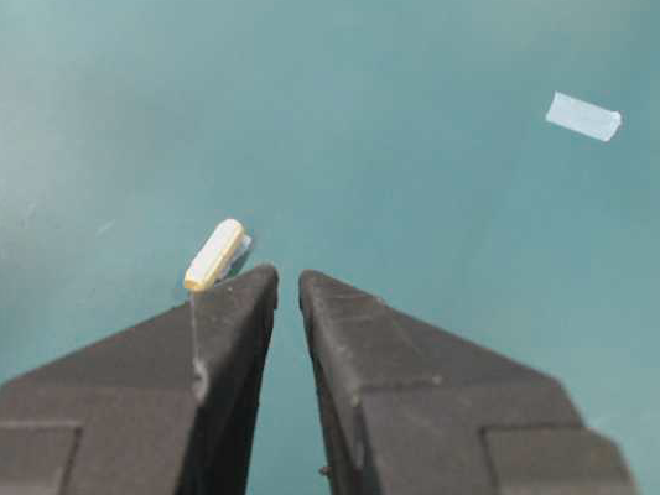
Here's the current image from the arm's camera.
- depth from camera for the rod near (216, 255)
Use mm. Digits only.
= 228
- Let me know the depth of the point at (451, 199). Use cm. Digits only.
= 26.9
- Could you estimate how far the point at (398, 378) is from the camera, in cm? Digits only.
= 8.9
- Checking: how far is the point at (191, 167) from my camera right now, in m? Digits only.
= 0.252
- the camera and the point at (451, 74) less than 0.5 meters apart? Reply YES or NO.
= YES
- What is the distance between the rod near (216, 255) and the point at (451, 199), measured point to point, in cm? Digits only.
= 8.5
